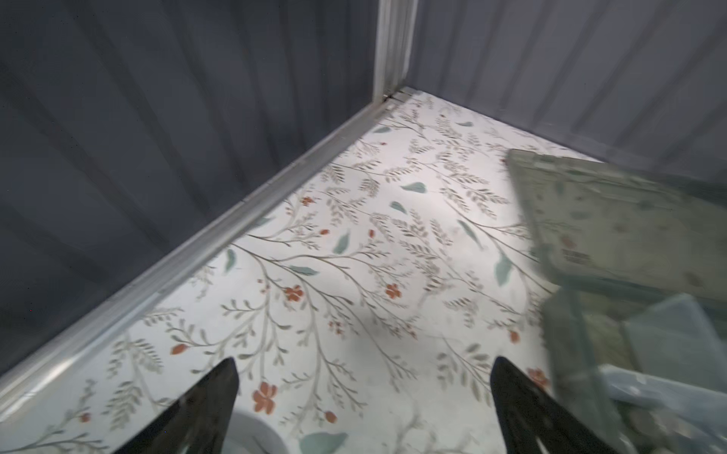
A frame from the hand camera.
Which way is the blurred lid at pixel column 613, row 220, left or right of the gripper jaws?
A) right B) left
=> A) right
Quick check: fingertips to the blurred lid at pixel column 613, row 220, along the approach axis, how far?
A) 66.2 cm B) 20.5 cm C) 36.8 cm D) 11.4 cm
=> B) 20.5 cm
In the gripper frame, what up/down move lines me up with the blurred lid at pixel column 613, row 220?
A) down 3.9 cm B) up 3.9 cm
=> A) down 3.9 cm
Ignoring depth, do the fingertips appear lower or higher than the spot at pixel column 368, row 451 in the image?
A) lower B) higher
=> B) higher
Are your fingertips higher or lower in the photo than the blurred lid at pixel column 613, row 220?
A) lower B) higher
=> A) lower
